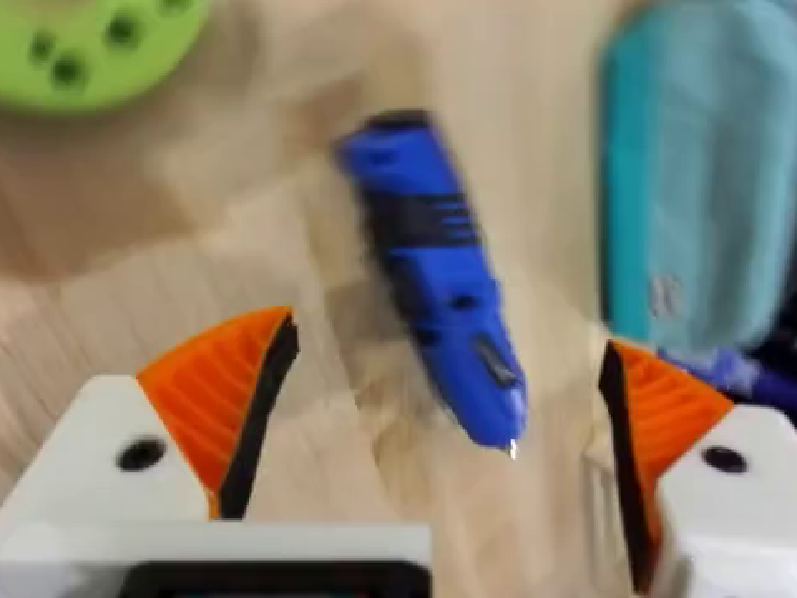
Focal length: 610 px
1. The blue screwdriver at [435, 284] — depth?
About 0.274 meters
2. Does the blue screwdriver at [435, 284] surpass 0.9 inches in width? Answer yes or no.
Yes
